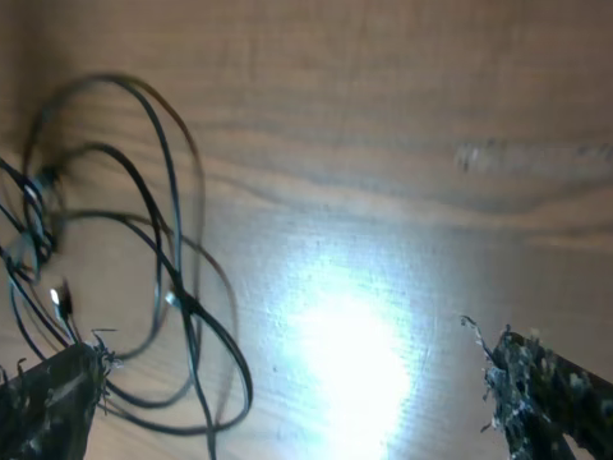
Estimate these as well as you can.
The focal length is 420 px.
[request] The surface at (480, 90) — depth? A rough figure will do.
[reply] 22 cm
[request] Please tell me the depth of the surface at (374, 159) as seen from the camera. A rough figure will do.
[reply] 25 cm
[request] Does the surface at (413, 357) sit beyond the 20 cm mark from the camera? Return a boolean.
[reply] True
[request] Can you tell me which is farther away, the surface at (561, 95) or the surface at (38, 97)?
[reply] The surface at (38, 97)
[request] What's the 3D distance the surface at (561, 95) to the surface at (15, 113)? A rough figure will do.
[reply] 40 cm
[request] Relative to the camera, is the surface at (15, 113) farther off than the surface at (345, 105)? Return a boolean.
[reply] True
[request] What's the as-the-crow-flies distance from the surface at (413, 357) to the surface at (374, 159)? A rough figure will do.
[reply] 13 cm
